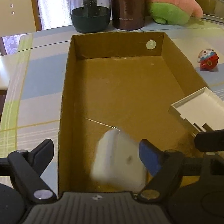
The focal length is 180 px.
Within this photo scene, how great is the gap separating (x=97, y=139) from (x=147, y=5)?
19.60 inches

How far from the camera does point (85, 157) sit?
240 mm

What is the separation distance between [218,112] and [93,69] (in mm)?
266

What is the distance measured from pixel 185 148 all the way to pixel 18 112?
28.4cm

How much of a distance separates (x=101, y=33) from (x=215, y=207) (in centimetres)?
38.2

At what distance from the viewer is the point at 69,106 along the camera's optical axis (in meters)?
0.257

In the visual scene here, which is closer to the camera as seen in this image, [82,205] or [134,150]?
[82,205]

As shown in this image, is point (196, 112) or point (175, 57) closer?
point (196, 112)

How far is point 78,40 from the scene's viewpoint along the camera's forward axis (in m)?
0.371

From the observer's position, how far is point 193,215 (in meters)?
0.050

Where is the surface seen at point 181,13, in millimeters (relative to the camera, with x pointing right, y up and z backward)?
(234, 315, -503)

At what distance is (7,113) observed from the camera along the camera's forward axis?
0.971 ft

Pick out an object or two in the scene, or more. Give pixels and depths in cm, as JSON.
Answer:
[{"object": "white square night light", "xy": [119, 163], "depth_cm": 18.0}, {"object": "cardboard box", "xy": [126, 86], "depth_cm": 34.1}]

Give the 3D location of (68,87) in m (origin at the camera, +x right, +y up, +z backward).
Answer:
(-0.065, 0.035, -0.262)

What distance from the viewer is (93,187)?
211 millimetres

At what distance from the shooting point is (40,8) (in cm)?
117.3

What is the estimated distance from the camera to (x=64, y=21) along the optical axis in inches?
51.21

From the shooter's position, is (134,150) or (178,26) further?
(178,26)
